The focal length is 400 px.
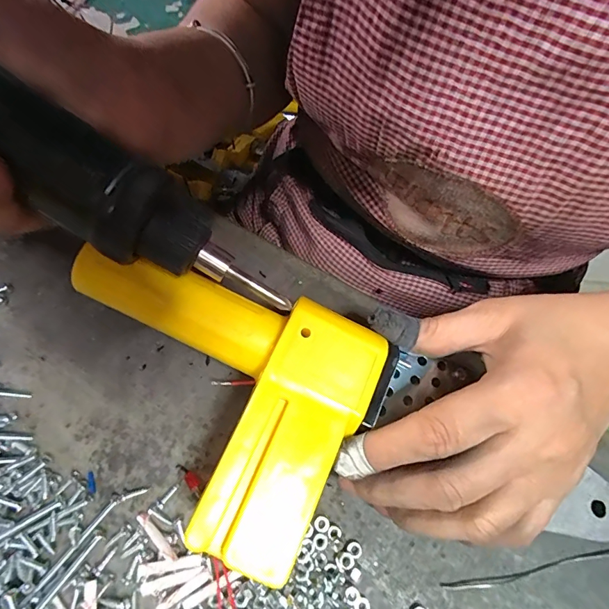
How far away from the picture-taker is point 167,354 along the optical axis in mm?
227

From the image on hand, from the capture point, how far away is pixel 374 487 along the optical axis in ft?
0.55

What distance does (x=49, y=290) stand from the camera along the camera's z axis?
0.24 m

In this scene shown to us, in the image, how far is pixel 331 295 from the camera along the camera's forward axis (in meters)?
0.24

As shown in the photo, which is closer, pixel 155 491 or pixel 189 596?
pixel 189 596

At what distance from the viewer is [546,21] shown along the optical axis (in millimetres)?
161

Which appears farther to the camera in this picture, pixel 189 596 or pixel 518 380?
pixel 189 596

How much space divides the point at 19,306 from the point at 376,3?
0.25m

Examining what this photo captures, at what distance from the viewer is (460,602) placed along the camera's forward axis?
0.608 ft

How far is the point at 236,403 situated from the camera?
217mm

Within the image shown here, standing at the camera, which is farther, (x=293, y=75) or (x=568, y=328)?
(x=293, y=75)

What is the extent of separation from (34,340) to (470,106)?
0.27 metres

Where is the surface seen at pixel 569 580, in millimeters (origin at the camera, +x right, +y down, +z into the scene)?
(127, 133, 190)

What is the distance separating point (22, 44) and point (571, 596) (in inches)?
13.21

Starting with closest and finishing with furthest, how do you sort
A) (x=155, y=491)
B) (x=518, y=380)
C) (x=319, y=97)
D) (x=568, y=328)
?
1. (x=518, y=380)
2. (x=568, y=328)
3. (x=155, y=491)
4. (x=319, y=97)

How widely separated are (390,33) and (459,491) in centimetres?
20.0

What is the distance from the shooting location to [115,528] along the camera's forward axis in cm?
19.4

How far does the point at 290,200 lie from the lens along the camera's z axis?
0.39 meters

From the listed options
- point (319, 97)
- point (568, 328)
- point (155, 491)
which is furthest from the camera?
point (319, 97)

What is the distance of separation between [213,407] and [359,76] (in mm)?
191

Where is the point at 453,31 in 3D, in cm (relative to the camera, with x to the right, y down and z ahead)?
(6.7, -12.2, 17.7)

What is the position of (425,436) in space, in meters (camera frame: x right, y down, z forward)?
(0.046, 0.050, 0.150)

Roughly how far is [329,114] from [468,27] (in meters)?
0.09
